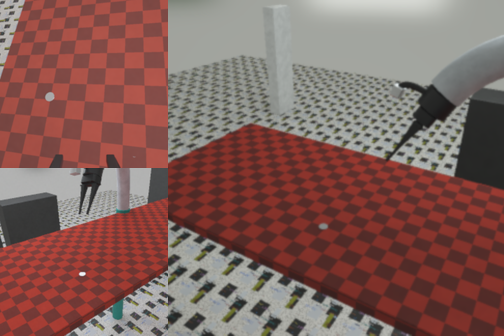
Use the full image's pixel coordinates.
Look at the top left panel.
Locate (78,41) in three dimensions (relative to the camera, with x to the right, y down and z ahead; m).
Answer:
(-0.014, -0.107, 0.381)

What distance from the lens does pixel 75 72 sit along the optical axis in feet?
1.138

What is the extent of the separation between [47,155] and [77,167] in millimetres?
64

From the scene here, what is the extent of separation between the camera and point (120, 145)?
0.267 metres

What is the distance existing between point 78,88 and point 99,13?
0.213 meters

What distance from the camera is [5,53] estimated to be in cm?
173.3

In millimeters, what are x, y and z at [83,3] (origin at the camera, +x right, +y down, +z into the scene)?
(-2, -223, 431)

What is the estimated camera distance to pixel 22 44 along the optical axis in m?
0.414

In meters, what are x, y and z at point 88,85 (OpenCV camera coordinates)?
(0.009, 0.004, 0.327)

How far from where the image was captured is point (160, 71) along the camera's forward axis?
1.017 ft

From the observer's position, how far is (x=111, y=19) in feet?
1.274

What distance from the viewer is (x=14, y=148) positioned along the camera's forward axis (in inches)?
11.83

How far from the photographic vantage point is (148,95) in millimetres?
295

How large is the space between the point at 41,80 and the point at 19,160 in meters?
0.176

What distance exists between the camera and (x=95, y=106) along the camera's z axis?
30.5 cm
